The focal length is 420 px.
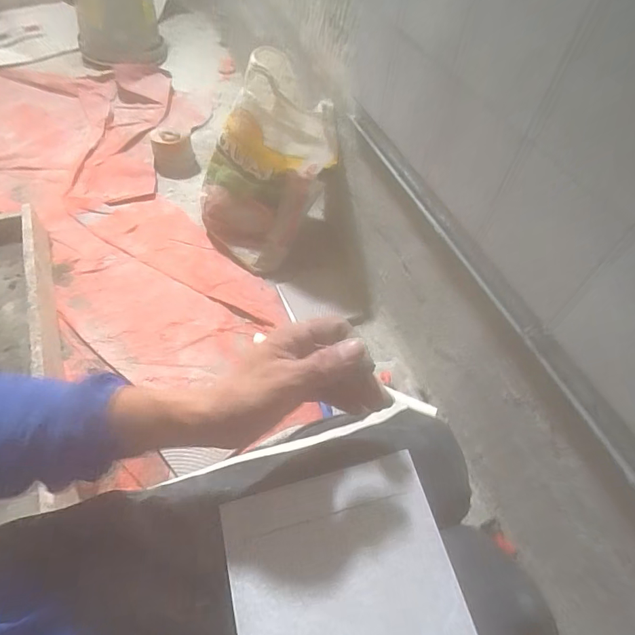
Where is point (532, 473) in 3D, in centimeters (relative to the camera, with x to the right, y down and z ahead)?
(30.3, 22.0, 59.6)

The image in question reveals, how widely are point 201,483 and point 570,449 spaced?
446mm

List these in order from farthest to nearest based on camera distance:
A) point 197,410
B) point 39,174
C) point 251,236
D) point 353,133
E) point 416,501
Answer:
1. point 39,174
2. point 251,236
3. point 353,133
4. point 416,501
5. point 197,410

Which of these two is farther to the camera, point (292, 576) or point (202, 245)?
point (202, 245)

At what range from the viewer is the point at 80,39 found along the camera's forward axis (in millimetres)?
1548

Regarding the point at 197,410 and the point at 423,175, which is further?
the point at 423,175

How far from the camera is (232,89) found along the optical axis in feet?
4.84

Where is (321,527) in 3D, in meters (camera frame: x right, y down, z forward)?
(0.003, 0.150, 0.303)

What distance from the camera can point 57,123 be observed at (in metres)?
1.31

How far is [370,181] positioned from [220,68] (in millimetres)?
1122

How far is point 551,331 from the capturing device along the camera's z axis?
1.588 ft

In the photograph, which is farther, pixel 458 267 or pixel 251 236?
pixel 251 236

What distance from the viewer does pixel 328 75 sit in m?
0.90

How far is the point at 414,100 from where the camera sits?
24.21 inches

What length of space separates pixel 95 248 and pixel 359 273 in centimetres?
63.8

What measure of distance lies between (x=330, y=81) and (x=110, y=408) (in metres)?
0.84

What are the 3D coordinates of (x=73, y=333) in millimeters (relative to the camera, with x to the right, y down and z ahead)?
(-497, 32, 864)

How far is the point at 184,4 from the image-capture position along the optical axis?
177.2 cm

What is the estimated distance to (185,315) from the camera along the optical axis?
36.60 inches

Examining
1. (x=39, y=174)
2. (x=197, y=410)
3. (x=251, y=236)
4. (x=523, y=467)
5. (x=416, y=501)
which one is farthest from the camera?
(x=39, y=174)

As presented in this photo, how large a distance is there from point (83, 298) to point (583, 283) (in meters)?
0.95

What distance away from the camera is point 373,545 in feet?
0.97

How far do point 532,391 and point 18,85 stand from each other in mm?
1778
